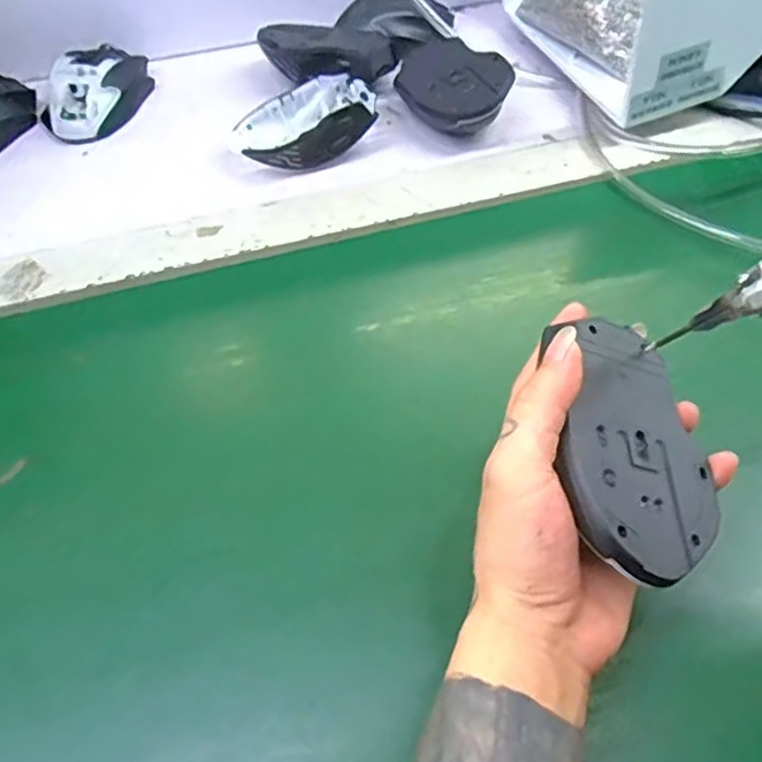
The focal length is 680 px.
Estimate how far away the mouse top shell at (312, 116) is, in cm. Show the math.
Endpoints: (245, 157), (375, 92)
Actual size ≈ 11.2 cm
Size in the image = √((375 - 245)² + (157 - 92)²) = 145 px
Depth = focal length × actual size / size in the image = 680 × 11.2 / 145 = 52.5 cm
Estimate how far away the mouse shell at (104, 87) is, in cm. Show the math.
Endpoints: (46, 87), (154, 87)
Actual size ≈ 9.2 cm
Size in the image = 154 - 46 = 108 px
Depth = focal length × actual size / size in the image = 680 × 9.2 / 108 = 57.9 cm
